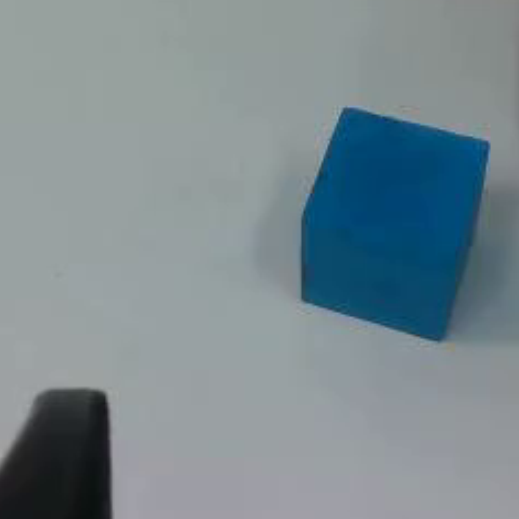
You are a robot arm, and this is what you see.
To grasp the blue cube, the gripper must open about 0.052m.
